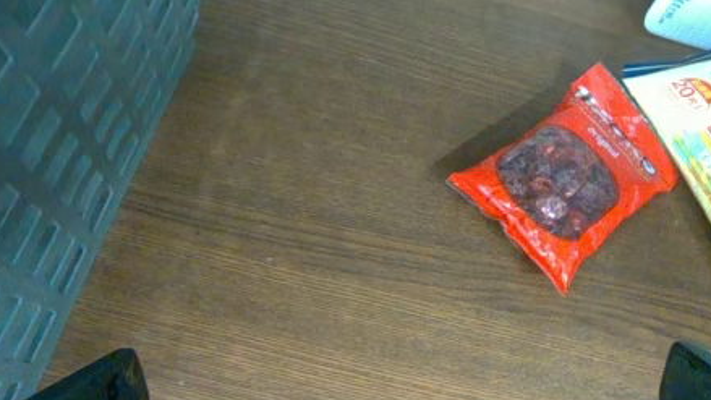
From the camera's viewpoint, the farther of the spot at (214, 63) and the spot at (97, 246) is the spot at (214, 63).
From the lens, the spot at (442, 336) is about 36 centimetres away.
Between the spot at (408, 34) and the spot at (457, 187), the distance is 15 centimetres.
